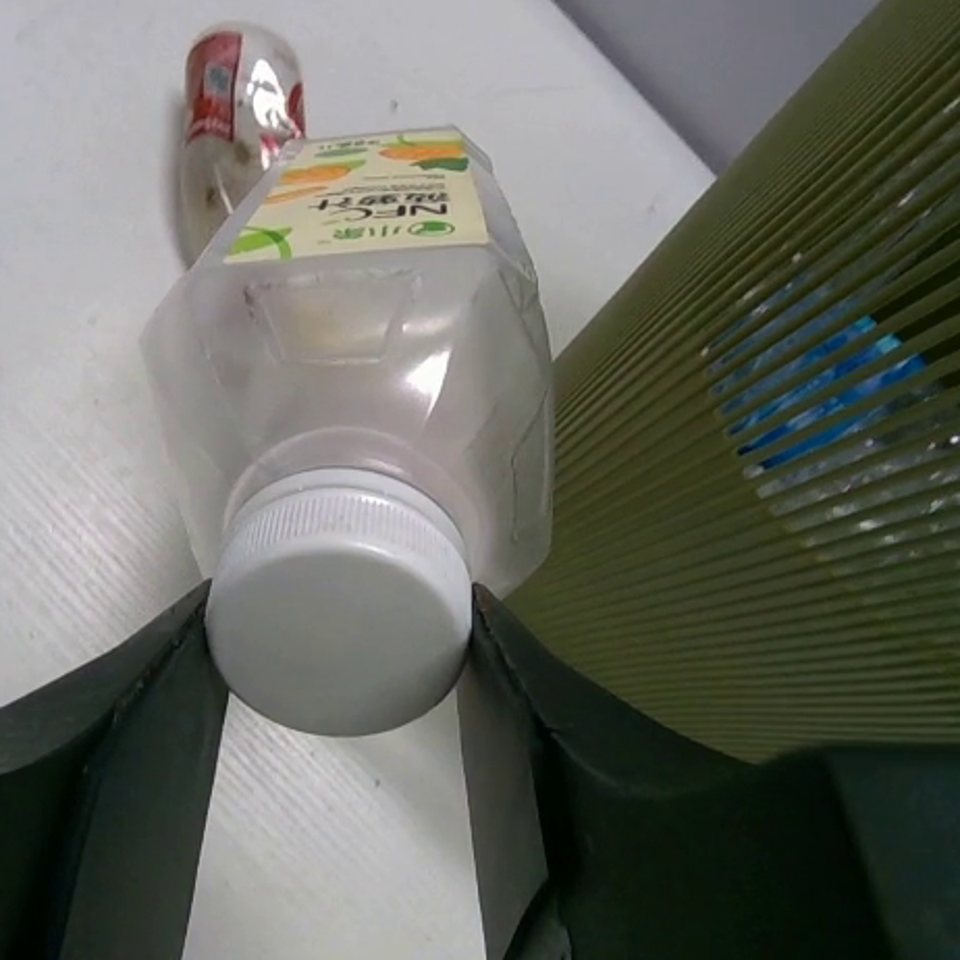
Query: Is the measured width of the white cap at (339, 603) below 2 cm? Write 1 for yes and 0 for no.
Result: 0
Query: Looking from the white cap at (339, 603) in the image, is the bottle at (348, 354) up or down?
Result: up
